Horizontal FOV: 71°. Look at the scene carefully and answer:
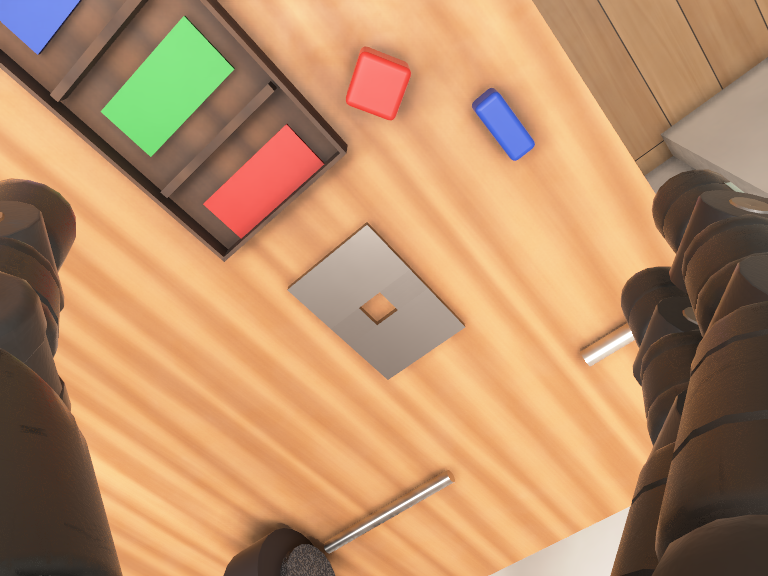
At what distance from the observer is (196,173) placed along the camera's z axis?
39.6 centimetres

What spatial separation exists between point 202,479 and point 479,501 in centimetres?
30.4

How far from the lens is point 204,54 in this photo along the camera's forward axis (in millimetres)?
352

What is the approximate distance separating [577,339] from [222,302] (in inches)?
12.54

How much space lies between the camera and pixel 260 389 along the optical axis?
1.678 ft

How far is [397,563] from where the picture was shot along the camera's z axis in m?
0.65

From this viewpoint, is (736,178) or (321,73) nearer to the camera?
(321,73)

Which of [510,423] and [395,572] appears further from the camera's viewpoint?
[395,572]

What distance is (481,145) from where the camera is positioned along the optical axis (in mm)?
397

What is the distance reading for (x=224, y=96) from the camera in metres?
0.37

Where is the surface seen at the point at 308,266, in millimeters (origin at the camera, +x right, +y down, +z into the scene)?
(-63, -18, 446)

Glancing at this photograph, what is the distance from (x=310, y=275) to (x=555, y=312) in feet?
0.71

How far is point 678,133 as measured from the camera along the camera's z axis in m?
1.26

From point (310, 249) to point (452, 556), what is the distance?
0.44 metres

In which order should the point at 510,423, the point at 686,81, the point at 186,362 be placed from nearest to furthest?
the point at 186,362, the point at 510,423, the point at 686,81

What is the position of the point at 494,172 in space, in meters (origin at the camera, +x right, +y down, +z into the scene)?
(0.084, -0.088, 0.408)

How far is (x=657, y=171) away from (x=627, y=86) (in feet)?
0.75

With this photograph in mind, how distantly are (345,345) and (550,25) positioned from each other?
1.02 metres

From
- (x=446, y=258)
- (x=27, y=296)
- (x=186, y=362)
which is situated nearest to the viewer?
(x=27, y=296)

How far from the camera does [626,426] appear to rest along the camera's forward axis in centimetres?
54.3

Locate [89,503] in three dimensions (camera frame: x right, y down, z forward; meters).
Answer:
(-0.036, 0.027, 0.066)

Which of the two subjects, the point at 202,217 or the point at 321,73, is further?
the point at 202,217

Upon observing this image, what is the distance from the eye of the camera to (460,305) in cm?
46.8
